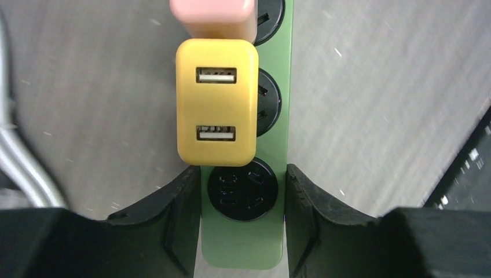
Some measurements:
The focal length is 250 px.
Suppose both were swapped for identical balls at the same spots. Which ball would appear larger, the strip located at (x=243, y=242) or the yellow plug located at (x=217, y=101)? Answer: The yellow plug.
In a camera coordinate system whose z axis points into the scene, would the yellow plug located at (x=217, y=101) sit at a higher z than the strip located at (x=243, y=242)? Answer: No.
